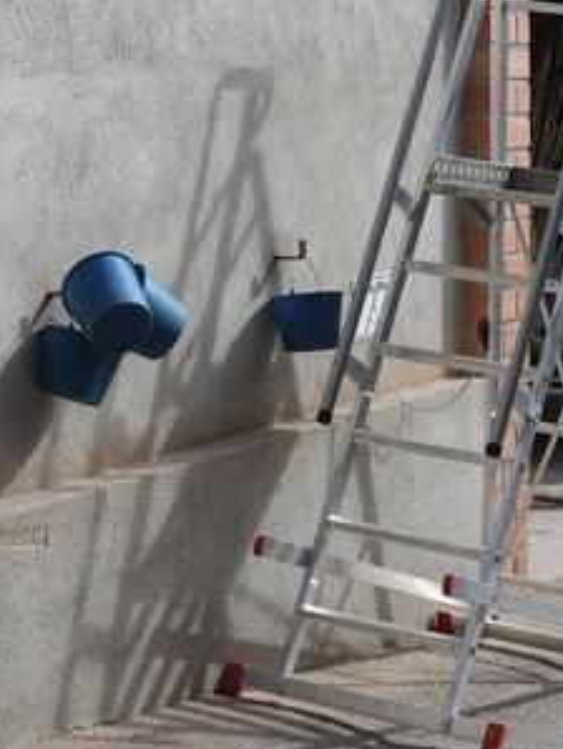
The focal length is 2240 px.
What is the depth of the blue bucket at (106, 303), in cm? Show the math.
Opposite edges: (106, 251), (106, 354)
Physical span: about 27.3 cm
Span in pixels = 354 - 251 = 103 px
Depth = focal length * physical span / span in pixels = 2240 * 27.3 / 103 = 593.7 cm
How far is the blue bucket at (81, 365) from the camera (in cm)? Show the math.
Opposite edges: (33, 347), (113, 379)
Physical span: about 23.4 cm
Span in pixels = sqrt((113 - 33)^2 + (379 - 347)^2) = 86 px
Depth = focal length * physical span / span in pixels = 2240 * 23.4 / 86 = 609.5 cm
